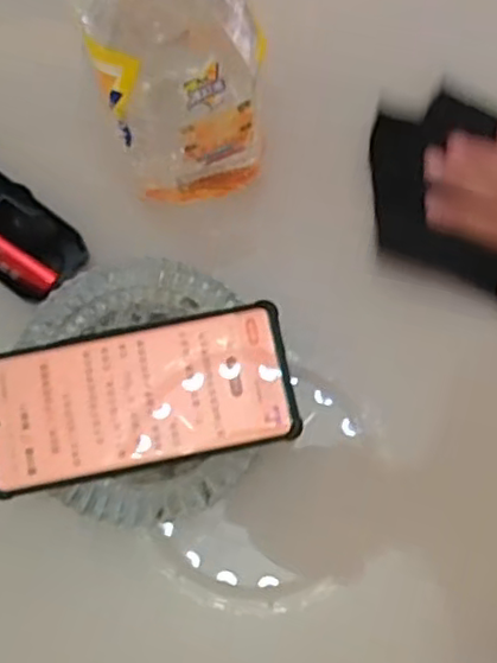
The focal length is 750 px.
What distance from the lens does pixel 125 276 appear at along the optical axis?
17.57 inches

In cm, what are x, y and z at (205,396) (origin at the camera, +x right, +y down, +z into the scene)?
(-2.3, 3.5, 40.5)

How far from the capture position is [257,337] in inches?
16.18

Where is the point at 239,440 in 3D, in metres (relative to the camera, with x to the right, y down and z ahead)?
(-0.005, 0.058, 0.400)

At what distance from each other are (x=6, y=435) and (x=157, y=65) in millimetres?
233

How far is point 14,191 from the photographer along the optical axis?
0.451 metres

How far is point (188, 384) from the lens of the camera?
1.328ft

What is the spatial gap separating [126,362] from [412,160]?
21.6 cm

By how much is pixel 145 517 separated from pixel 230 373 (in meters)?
0.090

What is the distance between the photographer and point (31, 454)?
0.395 m

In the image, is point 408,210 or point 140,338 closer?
point 140,338

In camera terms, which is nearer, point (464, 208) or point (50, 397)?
point (50, 397)

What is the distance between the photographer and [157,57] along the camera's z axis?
448 millimetres

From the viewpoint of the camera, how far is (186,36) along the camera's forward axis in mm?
441

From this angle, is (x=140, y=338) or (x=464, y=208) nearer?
(x=140, y=338)

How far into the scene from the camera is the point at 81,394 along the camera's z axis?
40.3 centimetres

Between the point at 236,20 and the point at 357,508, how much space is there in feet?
2.268

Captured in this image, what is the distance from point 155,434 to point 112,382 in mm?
37

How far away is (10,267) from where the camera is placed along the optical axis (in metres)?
0.440

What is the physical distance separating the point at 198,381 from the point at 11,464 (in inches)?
4.23

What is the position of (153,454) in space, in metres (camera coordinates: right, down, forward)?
(-0.050, 0.065, 0.397)
